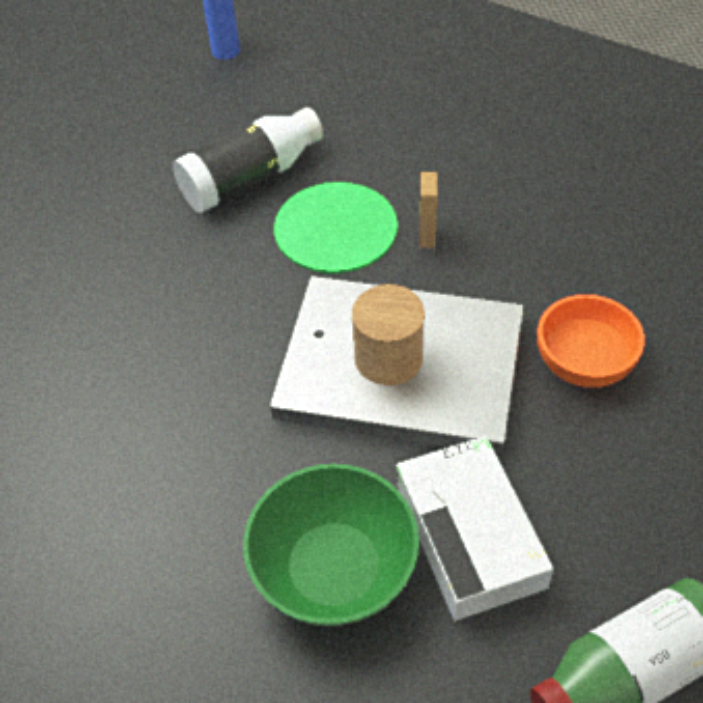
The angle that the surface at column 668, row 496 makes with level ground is 0 degrees.
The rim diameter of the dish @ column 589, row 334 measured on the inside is 71mm.
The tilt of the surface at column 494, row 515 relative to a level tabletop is 0 degrees.
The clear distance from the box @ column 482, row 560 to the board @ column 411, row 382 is 5mm.
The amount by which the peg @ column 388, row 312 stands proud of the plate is 52mm.
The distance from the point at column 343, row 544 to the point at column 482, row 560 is 96mm.
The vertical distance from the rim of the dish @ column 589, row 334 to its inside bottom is 19mm.
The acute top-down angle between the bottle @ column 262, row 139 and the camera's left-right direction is 36 degrees.
